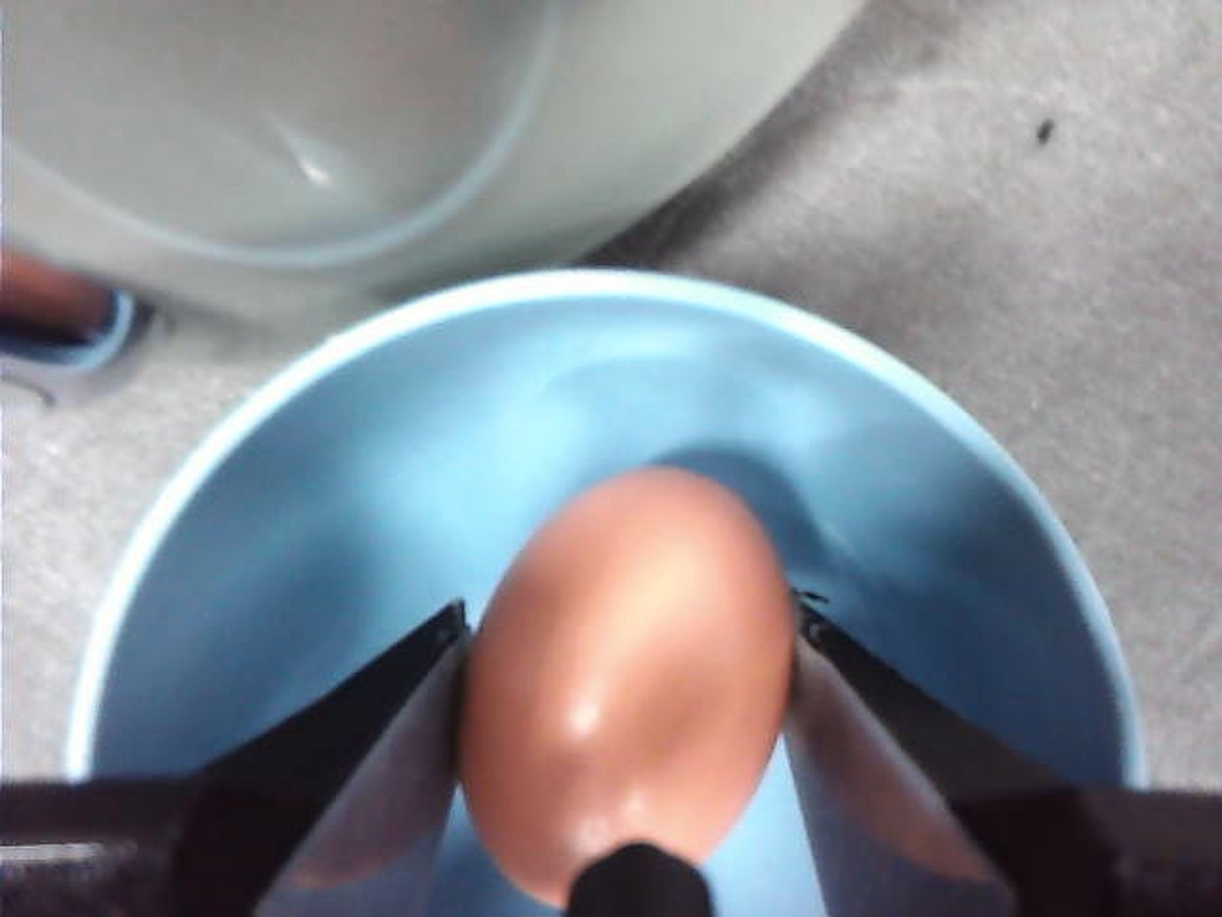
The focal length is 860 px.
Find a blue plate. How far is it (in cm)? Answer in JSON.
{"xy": [375, 488], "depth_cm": 12.4}
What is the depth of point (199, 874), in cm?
7.0
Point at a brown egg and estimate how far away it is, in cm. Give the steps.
Position in the image: (631, 667)
Edge pixels: (471, 658), (780, 719)
Size in the image = √((780 - 471)² + (719 - 658)²) = 315 px
Actual size ≈ 4.1 cm
Distance from the camera = focal length · actual size / size in the image = 860 · 4.1 / 315 = 11.2 cm
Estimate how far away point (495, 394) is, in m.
0.120
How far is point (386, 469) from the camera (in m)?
0.122
